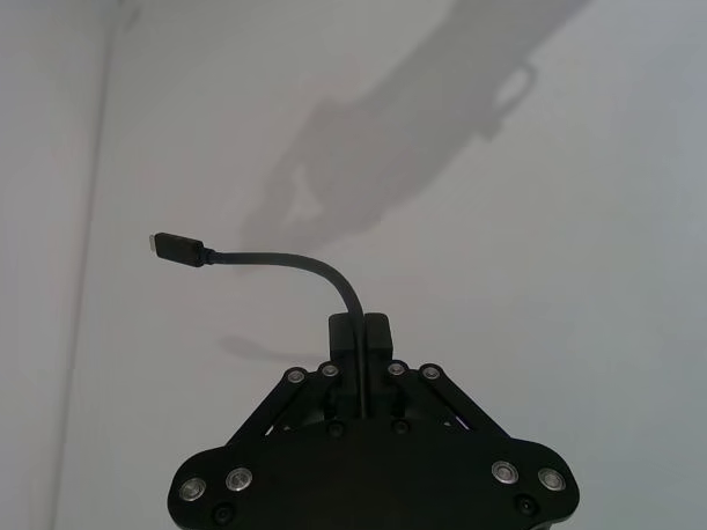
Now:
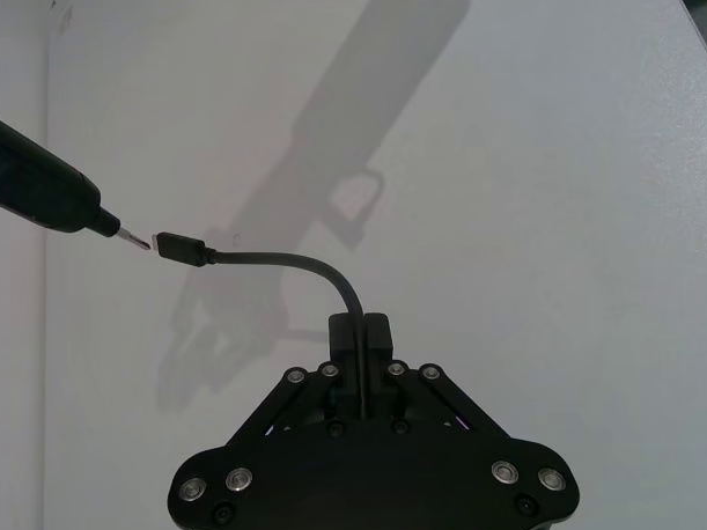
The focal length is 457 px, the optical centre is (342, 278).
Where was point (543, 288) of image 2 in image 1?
[597, 346]
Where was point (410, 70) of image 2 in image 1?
[477, 107]
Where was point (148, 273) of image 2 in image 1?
[190, 276]
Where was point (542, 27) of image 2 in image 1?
[619, 80]
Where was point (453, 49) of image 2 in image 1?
[524, 92]
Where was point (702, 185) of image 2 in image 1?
out of view
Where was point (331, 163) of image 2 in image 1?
[387, 191]
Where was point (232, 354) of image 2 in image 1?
[268, 369]
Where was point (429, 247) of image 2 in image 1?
[482, 288]
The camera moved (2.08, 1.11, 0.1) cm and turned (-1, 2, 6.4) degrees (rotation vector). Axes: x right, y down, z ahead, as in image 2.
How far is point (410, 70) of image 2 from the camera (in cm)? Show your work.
Match in image 1: (477, 107)
Lens distortion: small
Corrected for the turn = (477, 107) rotated by (1, -2, -6.4) degrees = (441, 86)
Disparity in x = 441 - 410 = 31 px
Pixels from centre = 441 - 342 = 99 px
Depth = (focal length × move right - pixels from centre × move ahead) / disparity = (457 × 2.08 - 99 × 0.1) / 31 = (950.56 - 9.9) / 31 = 940.66 / 31 = 30.3 cm
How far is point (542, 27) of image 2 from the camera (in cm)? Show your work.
Match in image 1: (619, 80)
Lens distortion: small
Corrected for the turn = (619, 80) rotated by (1, -2, -6.4) degrees = (576, 46)
Disparity in x = 576 - 542 = 34 px
Pixels from centre = 576 - 342 = 234 px
Depth = (focal length × move right - pixels from centre × move ahead) / disparity = (457 × 2.08 - 234 × 0.1) / 34 = (950.56 - 23.4) / 34 = 927.16 / 34 = 27.3 cm
